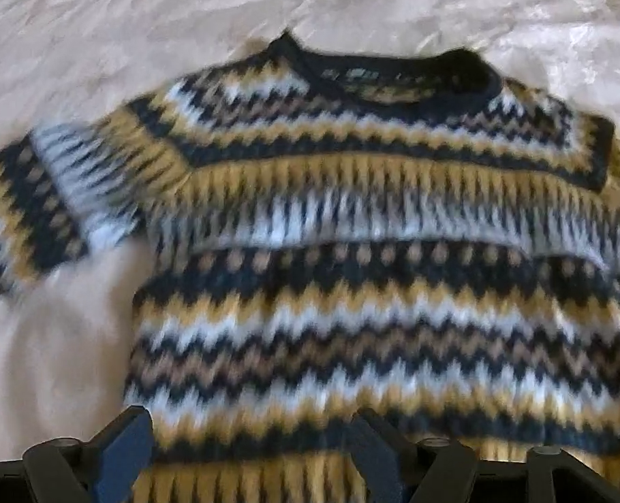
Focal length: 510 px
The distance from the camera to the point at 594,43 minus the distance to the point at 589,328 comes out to 23.3 centimeters.
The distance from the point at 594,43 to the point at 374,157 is 41.5 centimeters.
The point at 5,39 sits 47.4 centimeters from the camera.
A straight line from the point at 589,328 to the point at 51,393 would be 35.7 centimeters long.
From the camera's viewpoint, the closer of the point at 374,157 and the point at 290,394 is the point at 290,394.
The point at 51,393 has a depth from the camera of 27.1 centimeters.
